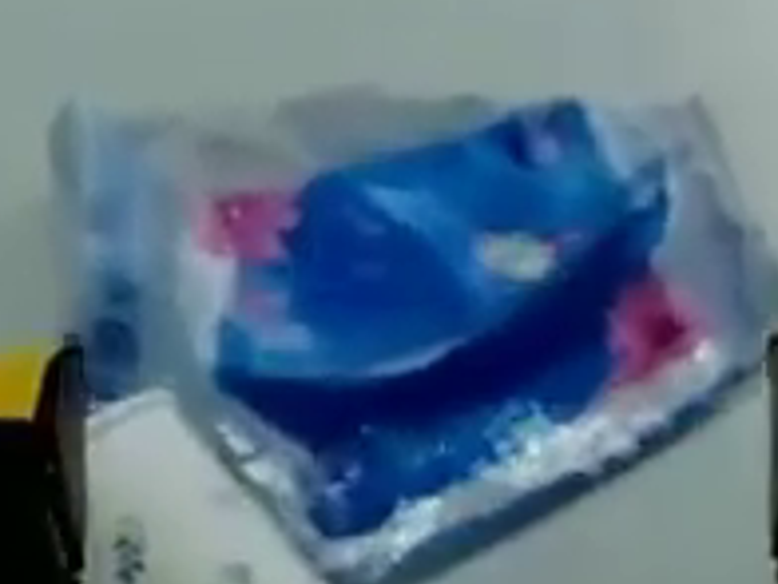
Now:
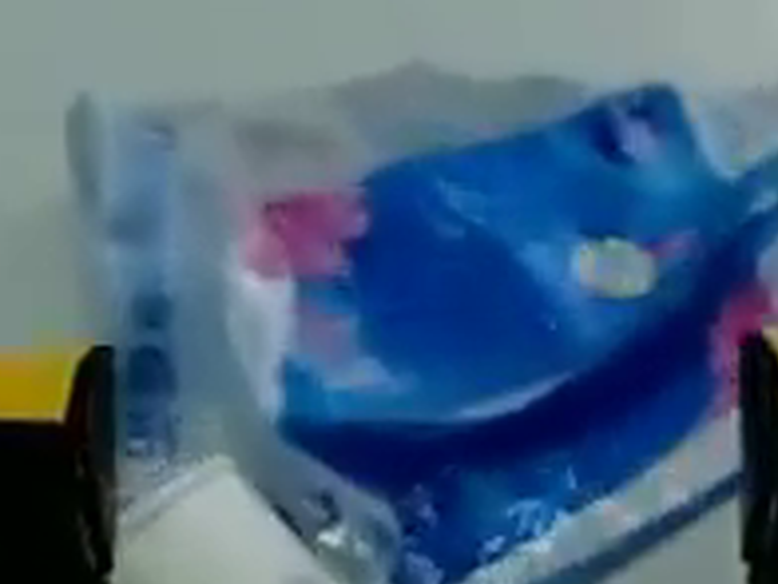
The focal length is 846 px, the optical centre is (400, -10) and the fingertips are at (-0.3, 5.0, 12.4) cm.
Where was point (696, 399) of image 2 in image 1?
[595, 373]
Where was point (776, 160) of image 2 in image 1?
[654, 164]
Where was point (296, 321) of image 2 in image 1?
[235, 292]
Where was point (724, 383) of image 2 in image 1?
[623, 362]
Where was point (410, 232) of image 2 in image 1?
[339, 228]
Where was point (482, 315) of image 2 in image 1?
[396, 293]
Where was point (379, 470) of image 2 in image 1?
[303, 424]
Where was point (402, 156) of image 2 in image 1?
[339, 165]
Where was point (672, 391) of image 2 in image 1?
[571, 365]
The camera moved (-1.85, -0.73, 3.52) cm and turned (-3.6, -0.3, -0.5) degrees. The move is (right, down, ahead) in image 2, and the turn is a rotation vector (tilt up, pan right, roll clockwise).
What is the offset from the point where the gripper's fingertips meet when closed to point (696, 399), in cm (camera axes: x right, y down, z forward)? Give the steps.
Match in image 1: (595, 373)
Lens distortion: too large to triangulate
Depth ≈ 17.8 cm
Right of the camera ≈ 7.1 cm
Down from the camera ≈ 9.9 cm
From the fingertips = (right, down, depth) − fingertips = (7.1, 9.9, 17.8) − (-0.3, 5.0, 12.4) = (7.4, 4.9, 5.4) cm
Would the fingertips close on that exact spot? no
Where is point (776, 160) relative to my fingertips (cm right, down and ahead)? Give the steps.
Match in image 1: (654, 164)
Lens distortion: too large to triangulate
Depth ≈ 18.0 cm
Right of the camera ≈ 8.7 cm
Down from the camera ≈ 4.0 cm
From the fingertips = (right, down, depth) − fingertips = (8.7, 4.0, 18.0) − (-0.3, 5.0, 12.4) = (9.0, -1.0, 5.6) cm
Would the fingertips close on that exact spot? no
